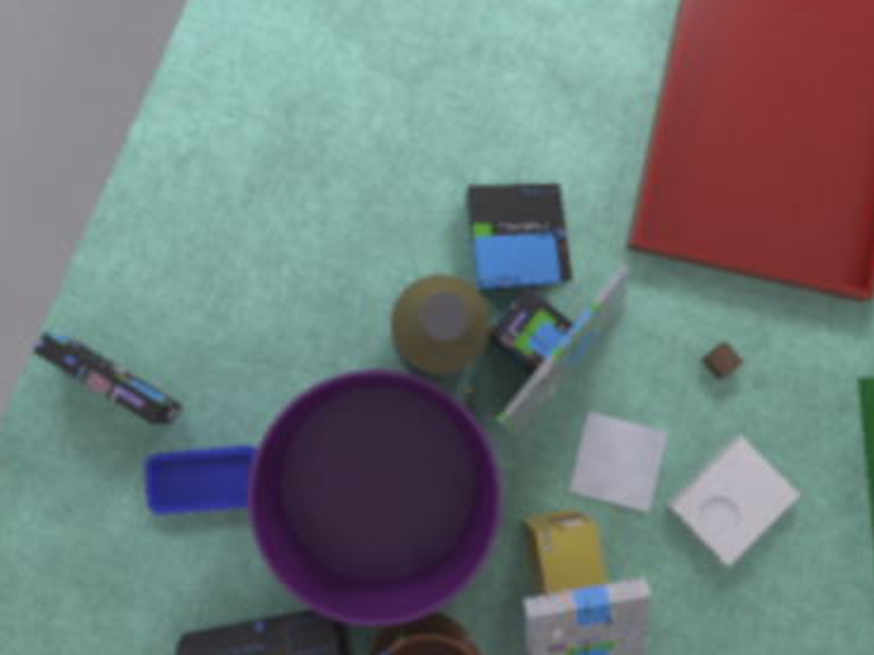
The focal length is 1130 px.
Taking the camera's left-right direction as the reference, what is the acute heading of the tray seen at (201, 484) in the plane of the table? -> 5 deg
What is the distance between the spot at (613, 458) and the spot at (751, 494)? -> 10.6 cm
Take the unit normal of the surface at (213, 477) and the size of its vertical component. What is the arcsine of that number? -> 90 deg
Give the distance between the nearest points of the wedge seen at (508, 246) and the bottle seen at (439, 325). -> 1.6 cm
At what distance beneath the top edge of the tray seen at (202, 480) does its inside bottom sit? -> 0.8 cm
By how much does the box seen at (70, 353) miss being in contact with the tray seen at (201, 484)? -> 2.2 cm
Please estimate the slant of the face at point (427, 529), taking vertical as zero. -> 90 deg
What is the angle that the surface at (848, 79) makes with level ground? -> 0 deg
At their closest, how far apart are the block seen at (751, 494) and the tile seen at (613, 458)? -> 1.2 cm
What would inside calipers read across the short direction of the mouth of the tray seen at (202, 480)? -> 3.6 cm
